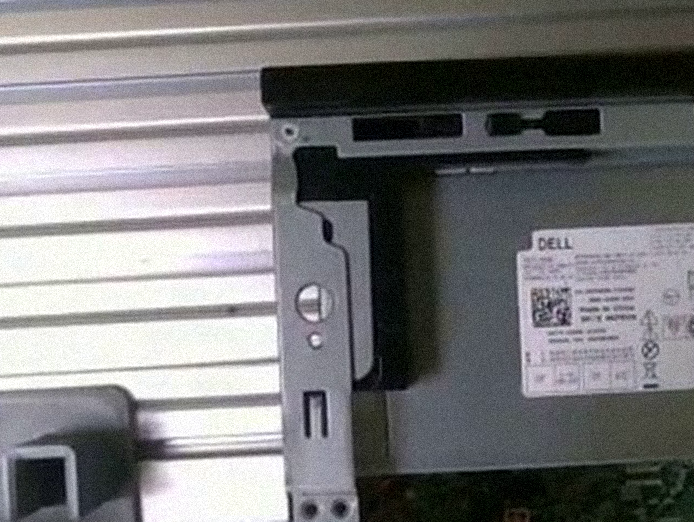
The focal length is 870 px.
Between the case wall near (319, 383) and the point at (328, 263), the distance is 2.9 cm.
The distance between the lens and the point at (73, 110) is 38.9 cm.
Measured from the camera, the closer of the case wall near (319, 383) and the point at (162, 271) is the case wall near (319, 383).
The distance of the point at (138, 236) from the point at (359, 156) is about 19.3 cm.
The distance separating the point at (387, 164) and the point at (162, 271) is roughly 19.0 cm.
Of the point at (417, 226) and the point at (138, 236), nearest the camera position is the point at (417, 226).
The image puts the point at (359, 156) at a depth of 21.5 cm.
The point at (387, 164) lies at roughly 21.7 cm from the camera.
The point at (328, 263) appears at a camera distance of 20.8 cm.
